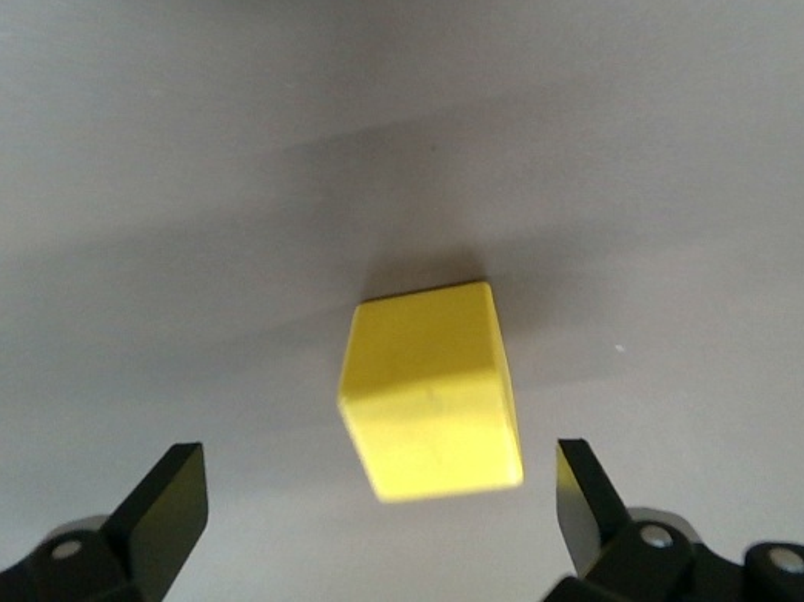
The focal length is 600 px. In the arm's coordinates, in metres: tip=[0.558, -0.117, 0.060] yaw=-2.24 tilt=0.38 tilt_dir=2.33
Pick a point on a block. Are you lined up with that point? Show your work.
Block: at (432, 391)
Spot straight below the gripper: (388, 403)
Offset right in the image ≈ 0.013 m
Offset up in the image ≈ 0.006 m
Image right, in the arm's axes = (cos(yaw), sin(yaw)) = (cos(-2.24), sin(-2.24)) = (-0.620, -0.784)
Image up, in the arm's axes = (-sin(yaw), cos(yaw)) = (0.784, -0.620)
Move = offset right × image right + offset up × image up = 0.013 × (-0.620, -0.784) + 0.006 × (0.784, -0.620) = (-0.003, -0.014) m
Goal = tip + move = (0.558, -0.117) + (-0.003, -0.014) = (0.555, -0.131) m
Distance to move = √((-0.003)² + (-0.014)²) = 0.014 m
Lined up (within 0.02 m)? 0.014 < 0.02, so yes
